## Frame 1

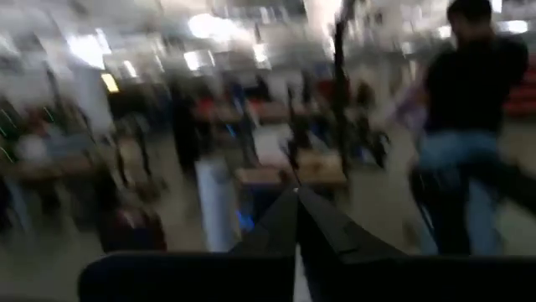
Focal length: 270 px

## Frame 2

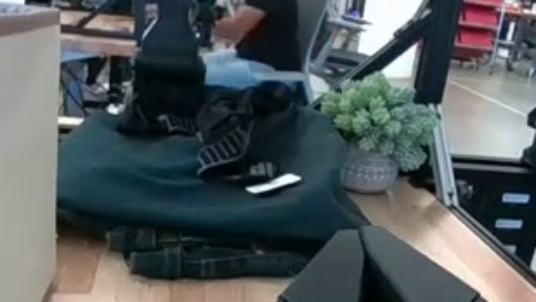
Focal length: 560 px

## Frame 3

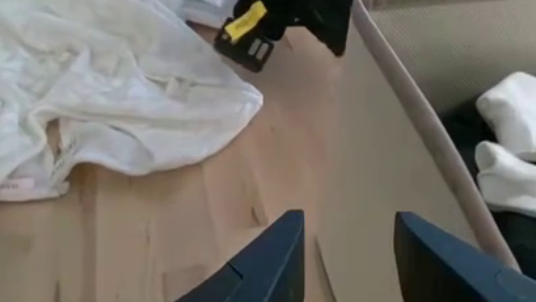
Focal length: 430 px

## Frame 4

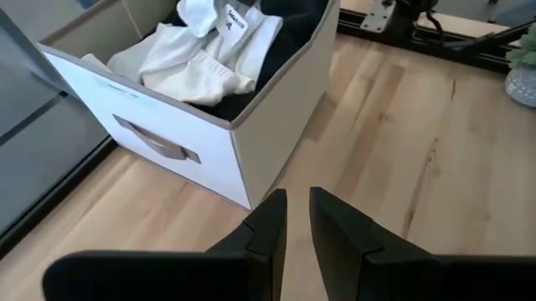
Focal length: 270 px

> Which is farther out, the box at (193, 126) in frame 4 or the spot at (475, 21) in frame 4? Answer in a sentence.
The spot at (475, 21) in frame 4 is the more distant one.
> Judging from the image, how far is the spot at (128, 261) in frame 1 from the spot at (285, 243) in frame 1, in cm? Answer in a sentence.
I get 3.6 cm.
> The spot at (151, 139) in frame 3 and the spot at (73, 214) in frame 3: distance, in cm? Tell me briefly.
Estimated: 8.3 cm.
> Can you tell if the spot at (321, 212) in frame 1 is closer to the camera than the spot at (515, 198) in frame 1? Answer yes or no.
yes
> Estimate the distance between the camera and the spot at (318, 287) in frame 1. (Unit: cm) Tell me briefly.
7.5 cm, roughly.
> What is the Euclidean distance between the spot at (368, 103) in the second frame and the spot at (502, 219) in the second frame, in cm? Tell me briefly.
~35.2 cm
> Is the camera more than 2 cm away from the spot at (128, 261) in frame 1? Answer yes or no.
yes
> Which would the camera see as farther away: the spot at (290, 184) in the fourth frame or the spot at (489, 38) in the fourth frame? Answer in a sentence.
I'd go with the spot at (489, 38) in the fourth frame.
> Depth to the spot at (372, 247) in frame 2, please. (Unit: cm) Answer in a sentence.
That's 9.2 cm.
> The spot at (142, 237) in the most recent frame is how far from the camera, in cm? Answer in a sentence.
The depth is 39.3 cm.
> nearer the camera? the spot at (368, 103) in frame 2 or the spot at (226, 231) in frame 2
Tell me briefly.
Should be the spot at (226, 231) in frame 2.
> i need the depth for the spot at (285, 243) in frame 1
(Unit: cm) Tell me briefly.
Depth: 6.3 cm.
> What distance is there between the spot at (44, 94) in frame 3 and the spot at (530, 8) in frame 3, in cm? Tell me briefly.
Approximately 37.0 cm.
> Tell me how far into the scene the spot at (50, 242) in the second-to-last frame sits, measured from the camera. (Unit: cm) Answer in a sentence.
The depth is 32.9 cm.
